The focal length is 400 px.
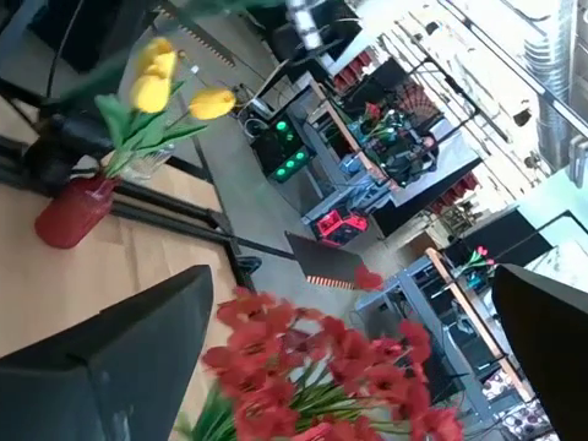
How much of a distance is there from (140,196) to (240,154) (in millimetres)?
2944

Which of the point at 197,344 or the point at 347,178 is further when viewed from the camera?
the point at 347,178

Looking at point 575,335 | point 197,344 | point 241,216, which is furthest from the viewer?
point 241,216

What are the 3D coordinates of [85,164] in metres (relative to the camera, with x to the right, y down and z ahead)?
(-0.299, -0.080, 0.585)

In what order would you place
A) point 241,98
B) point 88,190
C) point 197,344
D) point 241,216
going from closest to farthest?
point 197,344, point 88,190, point 241,216, point 241,98

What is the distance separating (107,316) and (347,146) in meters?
3.800

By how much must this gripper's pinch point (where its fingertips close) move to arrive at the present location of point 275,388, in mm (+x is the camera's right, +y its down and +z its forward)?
(-29, 97, 166)

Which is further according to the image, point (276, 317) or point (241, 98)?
point (241, 98)

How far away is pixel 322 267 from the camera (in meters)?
3.424

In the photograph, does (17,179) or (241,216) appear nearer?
(17,179)

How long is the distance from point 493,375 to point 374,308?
1.123 metres

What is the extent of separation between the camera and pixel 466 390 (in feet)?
9.284

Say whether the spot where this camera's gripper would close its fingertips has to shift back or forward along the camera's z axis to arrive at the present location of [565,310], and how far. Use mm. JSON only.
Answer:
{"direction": "back", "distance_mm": 30}

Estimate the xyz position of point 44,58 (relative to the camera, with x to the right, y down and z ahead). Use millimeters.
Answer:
(-1340, -874, 2194)

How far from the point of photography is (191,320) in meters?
0.093

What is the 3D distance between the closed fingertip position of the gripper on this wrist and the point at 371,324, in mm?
3526

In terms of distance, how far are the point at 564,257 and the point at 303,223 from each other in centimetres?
229.2

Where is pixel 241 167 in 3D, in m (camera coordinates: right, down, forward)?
(-0.444, -0.458, 3.456)

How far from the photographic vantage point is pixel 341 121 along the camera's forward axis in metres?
3.692

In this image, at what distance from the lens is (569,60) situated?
11.675 feet

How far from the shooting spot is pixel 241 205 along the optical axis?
3.014m

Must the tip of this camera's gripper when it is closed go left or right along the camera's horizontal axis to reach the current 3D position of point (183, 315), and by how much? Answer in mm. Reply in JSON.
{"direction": "left", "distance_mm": 40}

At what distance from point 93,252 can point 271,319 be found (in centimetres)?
40.7

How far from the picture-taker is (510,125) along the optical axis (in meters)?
4.158

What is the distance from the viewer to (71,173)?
572 mm

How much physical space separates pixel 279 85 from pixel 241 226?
220.2cm

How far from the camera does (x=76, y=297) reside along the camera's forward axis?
0.521 m
